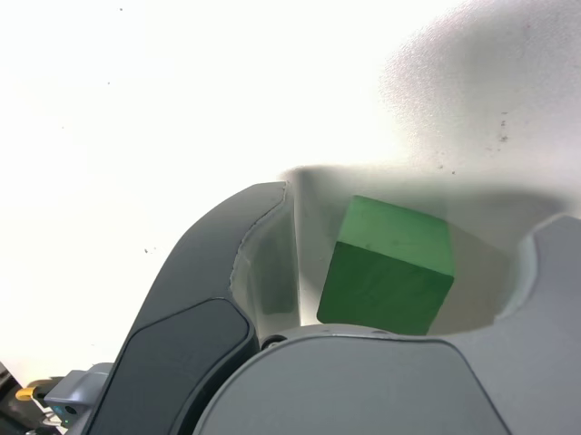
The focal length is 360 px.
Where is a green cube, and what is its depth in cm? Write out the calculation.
Position in the image: (390, 266)
Edge pixels: (332, 256), (449, 288)
Size in the image = sqrt((449 - 332)^2 + (288 - 256)^2) = 121 px
Real size: about 4.0 cm
Distance = focal length * real size / size in the image = 360 * 4.0 / 121 = 11.9 cm
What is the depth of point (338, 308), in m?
0.130
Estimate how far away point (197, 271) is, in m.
0.083
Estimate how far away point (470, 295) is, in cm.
15.9
